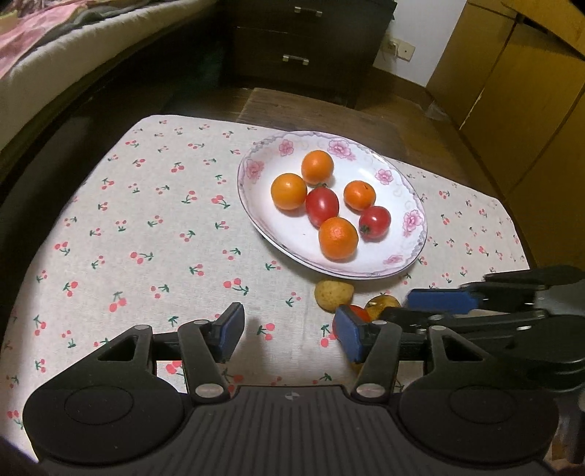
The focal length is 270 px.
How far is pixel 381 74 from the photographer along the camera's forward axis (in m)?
1.15

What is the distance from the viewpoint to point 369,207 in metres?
0.26

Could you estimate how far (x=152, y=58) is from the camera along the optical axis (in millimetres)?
360

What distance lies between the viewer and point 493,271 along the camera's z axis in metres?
0.28

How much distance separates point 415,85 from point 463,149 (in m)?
0.52

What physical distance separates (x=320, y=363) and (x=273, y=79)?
3.262 feet

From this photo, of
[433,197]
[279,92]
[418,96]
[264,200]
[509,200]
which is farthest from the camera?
[418,96]

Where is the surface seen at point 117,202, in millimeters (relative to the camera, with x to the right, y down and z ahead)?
(-164, -42, 218)

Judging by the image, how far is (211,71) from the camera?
76.7 cm

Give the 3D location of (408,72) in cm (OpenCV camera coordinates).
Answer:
(61.1, -91.1, 112.0)

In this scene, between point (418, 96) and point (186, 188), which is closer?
point (186, 188)

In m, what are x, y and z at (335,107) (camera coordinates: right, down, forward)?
(0.077, -0.249, 0.437)

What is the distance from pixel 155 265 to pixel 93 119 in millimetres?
235

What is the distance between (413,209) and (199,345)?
0.807ft

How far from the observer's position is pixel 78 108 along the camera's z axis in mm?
214

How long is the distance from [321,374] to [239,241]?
0.13m

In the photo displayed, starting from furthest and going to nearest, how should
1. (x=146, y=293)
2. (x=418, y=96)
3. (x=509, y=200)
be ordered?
(x=418, y=96)
(x=509, y=200)
(x=146, y=293)

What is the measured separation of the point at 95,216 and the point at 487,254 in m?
0.45

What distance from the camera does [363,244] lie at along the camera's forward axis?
0.811 ft

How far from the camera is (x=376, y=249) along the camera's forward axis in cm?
24.6

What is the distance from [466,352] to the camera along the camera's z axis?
7.4cm

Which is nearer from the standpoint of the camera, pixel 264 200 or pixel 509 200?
pixel 264 200
